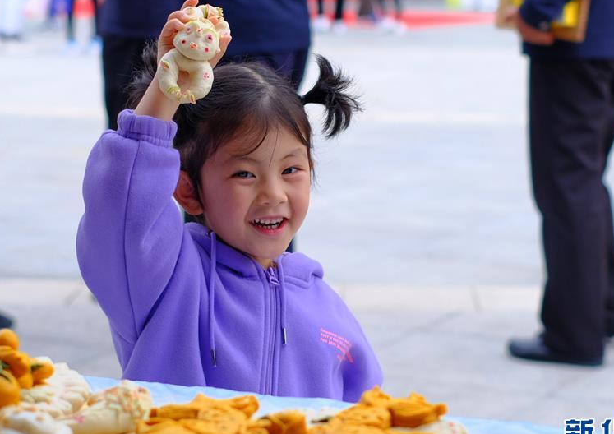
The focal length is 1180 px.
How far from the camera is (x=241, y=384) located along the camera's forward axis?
186 cm

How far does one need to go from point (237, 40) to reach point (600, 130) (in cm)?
123

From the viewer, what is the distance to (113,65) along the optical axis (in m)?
4.20

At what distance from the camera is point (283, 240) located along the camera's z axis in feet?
6.19

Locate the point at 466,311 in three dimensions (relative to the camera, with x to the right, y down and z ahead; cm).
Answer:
(62, 37, 460)

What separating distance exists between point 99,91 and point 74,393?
9.43 m

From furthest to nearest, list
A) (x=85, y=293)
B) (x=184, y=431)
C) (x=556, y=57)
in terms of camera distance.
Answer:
1. (x=85, y=293)
2. (x=556, y=57)
3. (x=184, y=431)

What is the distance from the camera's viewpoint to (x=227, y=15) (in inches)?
137

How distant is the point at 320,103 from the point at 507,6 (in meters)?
2.08

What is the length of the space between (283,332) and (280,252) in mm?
130

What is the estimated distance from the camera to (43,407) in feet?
4.42

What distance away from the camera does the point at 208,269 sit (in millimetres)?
1912

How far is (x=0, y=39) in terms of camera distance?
585 inches

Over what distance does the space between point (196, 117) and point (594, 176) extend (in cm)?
222

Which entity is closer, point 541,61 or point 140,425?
point 140,425

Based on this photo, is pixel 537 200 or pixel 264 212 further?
pixel 537 200

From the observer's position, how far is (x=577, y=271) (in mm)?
3874

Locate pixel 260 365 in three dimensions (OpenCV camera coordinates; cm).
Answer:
(-8, 24, 188)

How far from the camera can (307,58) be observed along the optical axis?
3.75 m

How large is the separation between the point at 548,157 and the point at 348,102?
1889 mm

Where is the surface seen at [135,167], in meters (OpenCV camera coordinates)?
(-0.24, -0.07, 1.64)

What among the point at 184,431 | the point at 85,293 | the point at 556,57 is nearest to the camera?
the point at 184,431

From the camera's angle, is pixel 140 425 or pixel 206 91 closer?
pixel 140 425
